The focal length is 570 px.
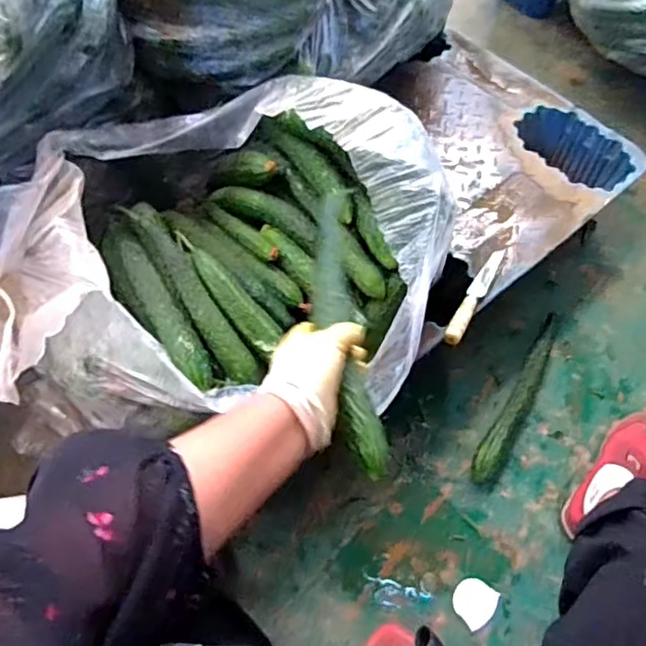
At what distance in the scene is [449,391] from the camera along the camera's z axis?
0.97 m

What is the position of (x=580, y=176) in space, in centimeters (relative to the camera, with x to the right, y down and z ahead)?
(51.5, -29.0, 108.4)

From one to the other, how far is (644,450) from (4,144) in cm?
96.7

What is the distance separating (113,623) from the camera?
0.30 meters

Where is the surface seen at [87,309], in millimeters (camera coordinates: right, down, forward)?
(-259, -14, 672)

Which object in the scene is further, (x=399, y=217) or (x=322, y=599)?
(x=322, y=599)

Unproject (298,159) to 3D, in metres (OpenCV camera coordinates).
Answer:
(-0.029, -0.225, 0.801)

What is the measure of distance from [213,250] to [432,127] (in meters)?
0.53

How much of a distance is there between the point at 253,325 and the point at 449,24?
1176mm

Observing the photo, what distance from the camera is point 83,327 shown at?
26.93 inches

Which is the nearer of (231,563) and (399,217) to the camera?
(399,217)

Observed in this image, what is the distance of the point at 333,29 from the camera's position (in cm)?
89.8

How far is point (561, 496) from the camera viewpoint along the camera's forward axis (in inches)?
33.30

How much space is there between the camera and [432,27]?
1017mm

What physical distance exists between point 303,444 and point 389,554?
490 millimetres

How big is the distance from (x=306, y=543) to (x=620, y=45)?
3.727ft

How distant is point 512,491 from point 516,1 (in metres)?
1.28

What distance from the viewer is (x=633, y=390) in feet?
3.02

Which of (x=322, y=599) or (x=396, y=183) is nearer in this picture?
(x=396, y=183)

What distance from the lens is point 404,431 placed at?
3.004 ft

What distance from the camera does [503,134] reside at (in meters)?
1.04

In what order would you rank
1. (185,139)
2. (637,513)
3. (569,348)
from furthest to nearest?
(569,348) → (185,139) → (637,513)

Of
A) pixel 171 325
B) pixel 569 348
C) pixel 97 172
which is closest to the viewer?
pixel 171 325
